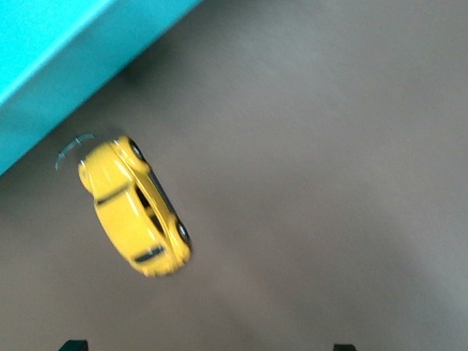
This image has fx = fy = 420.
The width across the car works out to 1.9 in.
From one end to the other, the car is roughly 4.2 in.
